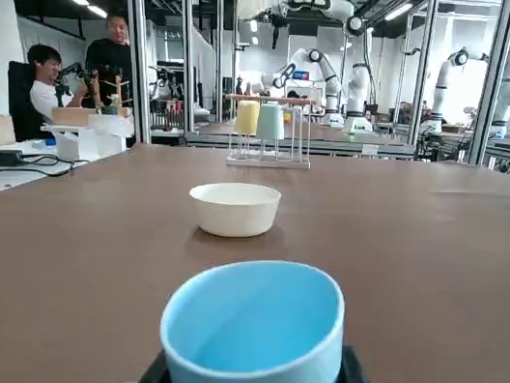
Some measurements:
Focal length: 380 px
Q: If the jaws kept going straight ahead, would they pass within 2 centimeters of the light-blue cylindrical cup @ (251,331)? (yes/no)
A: yes
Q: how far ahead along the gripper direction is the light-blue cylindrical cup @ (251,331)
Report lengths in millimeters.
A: Close to 22 millimeters.
